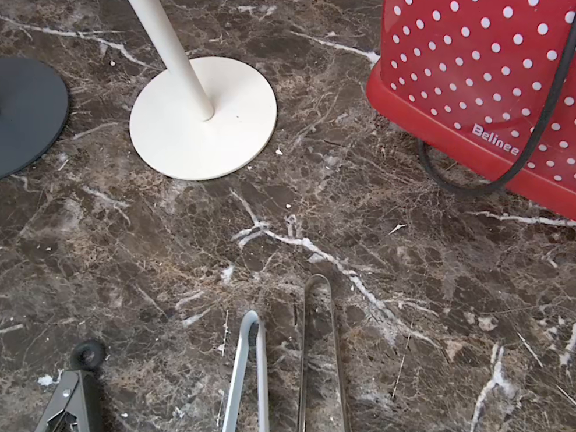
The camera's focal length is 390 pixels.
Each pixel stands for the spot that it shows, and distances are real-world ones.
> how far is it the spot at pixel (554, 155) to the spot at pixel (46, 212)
43.7 cm
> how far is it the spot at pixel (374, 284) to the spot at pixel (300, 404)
10.6 cm
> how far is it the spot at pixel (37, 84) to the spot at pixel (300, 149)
27.1 cm
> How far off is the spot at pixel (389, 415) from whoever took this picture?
27.5 cm
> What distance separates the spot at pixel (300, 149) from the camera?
39.7 cm
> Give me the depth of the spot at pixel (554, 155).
27.3 cm
